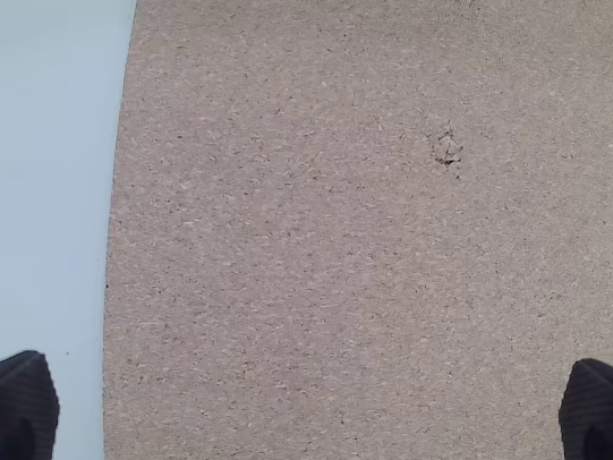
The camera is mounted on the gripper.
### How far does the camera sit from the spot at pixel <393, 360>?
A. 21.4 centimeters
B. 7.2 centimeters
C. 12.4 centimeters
A

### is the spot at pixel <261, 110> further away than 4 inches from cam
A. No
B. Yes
B

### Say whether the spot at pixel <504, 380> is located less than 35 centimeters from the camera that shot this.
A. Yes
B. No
A

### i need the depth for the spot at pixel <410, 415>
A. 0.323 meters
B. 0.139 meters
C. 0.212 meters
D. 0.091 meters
C

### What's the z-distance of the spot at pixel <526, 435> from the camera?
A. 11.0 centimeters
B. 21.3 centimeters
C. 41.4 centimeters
B

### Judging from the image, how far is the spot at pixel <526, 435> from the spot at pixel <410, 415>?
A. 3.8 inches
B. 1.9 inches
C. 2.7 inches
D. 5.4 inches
B

